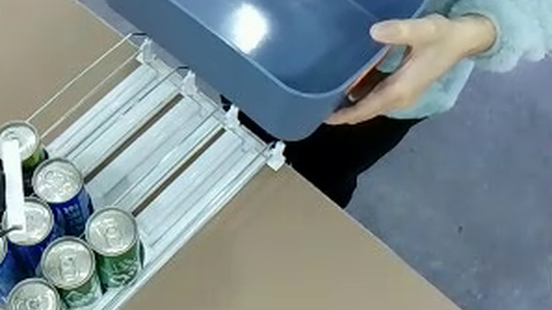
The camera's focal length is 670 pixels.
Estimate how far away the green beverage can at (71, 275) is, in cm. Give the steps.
Physical size ≈ 4.6 cm
Edges: (56, 288), (94, 258)
Size in the image = √((94 − 56)² + (288 − 258)²) = 48 px
Depth = focal length × physical size ÷ size in the image = 670 × 4.6 ÷ 48 = 64.2 cm
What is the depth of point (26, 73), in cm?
87.9
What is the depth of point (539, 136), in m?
1.912
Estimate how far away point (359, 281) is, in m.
0.778
